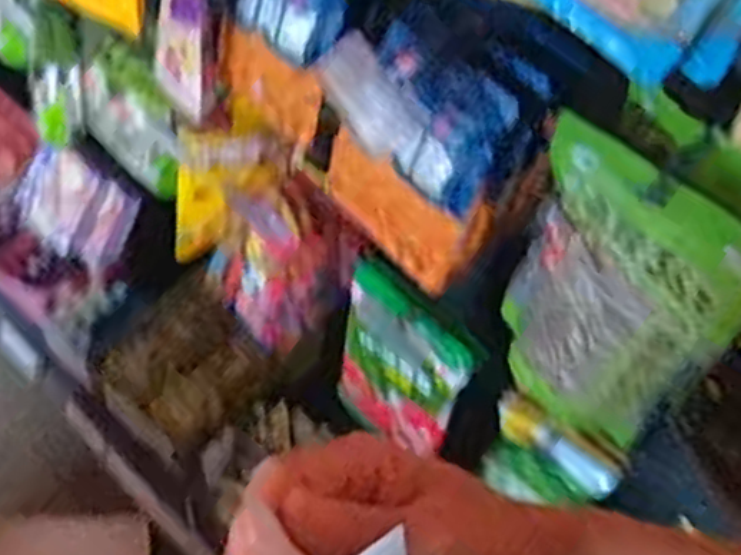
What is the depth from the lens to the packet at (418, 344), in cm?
98.3
